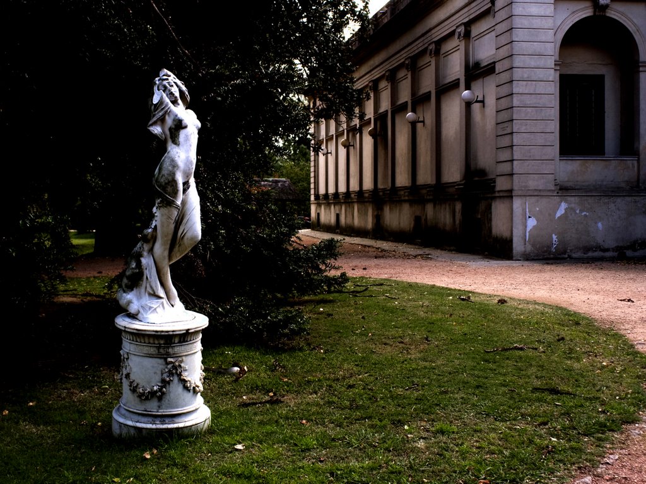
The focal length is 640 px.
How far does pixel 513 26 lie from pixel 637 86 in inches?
159

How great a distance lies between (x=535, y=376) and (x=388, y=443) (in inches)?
92.0

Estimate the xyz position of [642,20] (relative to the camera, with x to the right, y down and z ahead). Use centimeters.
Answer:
(887, -616, 1772)

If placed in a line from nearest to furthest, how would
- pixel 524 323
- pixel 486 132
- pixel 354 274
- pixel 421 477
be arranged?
pixel 421 477
pixel 524 323
pixel 354 274
pixel 486 132

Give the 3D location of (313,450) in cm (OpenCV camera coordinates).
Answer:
(-7, 147, 450)

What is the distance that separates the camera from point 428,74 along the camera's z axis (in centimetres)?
2352

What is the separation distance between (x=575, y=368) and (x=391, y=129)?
21.4m

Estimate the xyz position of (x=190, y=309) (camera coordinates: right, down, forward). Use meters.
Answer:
(-1.53, 0.78, 7.41)

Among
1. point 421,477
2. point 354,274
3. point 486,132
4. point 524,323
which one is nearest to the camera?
point 421,477

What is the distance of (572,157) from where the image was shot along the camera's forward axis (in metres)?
17.4

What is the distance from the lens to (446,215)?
21156 mm

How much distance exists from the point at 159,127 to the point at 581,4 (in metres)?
16.1

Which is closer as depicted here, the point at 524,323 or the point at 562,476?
the point at 562,476

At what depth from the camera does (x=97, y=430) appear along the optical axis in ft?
16.2

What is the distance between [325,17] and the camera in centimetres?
1402

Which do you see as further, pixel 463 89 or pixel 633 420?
pixel 463 89

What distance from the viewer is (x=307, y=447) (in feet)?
14.9

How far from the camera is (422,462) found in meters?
4.29

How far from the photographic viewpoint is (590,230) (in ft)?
56.6

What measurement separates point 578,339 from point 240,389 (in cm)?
427

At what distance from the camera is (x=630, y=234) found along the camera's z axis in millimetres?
17438

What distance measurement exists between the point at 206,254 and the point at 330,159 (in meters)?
29.2

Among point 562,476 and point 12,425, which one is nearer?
point 562,476
